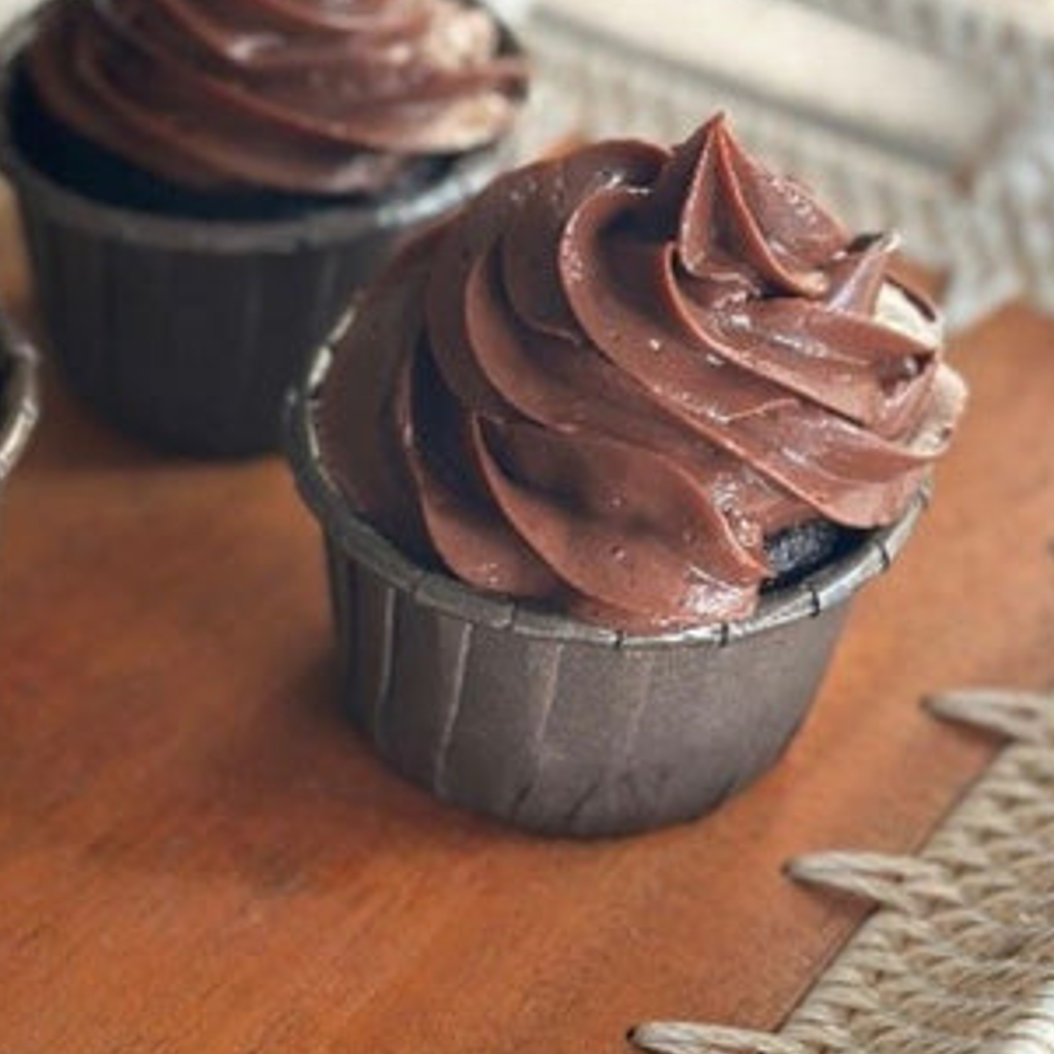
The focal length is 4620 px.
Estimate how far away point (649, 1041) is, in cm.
47.1
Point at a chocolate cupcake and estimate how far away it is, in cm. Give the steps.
Position in the image: (614, 477)
Edge pixels: (439, 793), (775, 176)
Apparent size = sqrt((775 - 439)^2 + (793 - 176)^2) = 703 px
True size: about 7.2 cm
Distance = focal length * true size / apparent size = 4620 * 7.2 / 703 = 47.3 cm
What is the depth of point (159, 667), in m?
0.520
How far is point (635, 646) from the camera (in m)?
0.471
